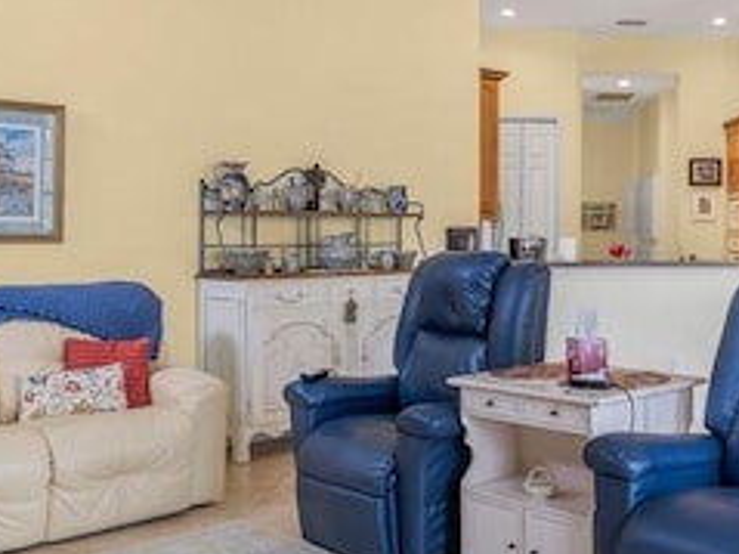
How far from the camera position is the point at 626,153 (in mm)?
14231

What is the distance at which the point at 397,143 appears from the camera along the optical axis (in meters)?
6.40

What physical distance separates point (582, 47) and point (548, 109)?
3.02ft

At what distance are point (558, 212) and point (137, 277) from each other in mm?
5452

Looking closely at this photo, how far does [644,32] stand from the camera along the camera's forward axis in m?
9.86

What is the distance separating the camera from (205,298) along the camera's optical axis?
5.61 meters

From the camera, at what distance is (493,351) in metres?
3.85

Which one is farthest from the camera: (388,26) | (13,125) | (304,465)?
(388,26)

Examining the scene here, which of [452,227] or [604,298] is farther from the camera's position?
[452,227]

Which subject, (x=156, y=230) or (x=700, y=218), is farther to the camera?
(x=700, y=218)

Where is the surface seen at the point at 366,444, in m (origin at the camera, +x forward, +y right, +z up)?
(3.88, 0.02, -0.63)

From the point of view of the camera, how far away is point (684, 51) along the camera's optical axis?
394 inches

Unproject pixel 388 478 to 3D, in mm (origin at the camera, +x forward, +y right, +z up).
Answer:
(3743, 96, -738)

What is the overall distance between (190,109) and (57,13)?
82cm

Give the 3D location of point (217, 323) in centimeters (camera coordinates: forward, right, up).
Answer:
(556, -77, -23)

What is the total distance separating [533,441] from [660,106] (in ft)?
28.0

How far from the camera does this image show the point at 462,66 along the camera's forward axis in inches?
263

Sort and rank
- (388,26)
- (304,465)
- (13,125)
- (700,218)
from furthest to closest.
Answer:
(700,218) → (388,26) → (13,125) → (304,465)

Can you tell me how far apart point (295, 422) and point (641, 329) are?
192 centimetres

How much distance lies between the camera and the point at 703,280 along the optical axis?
492 centimetres

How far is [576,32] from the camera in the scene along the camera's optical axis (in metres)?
9.88

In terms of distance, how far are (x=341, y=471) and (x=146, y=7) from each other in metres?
2.81

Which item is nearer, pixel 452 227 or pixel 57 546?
pixel 57 546
